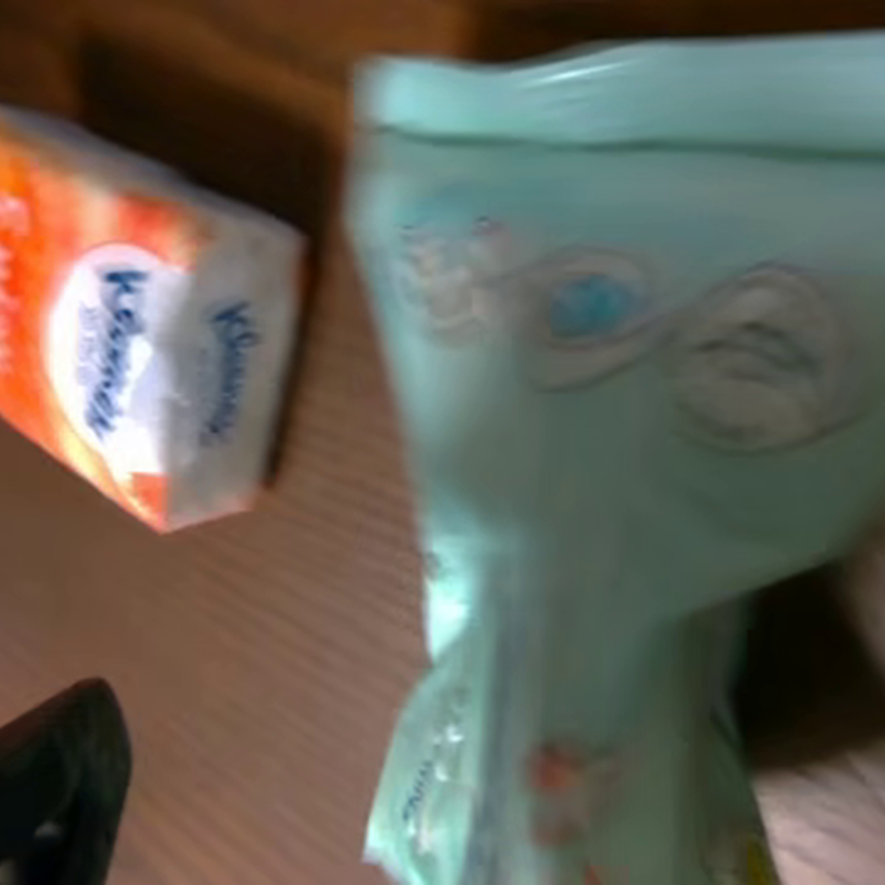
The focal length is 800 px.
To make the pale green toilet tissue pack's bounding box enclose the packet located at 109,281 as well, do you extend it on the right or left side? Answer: Left.
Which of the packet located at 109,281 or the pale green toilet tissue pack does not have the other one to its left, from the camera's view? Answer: The packet.
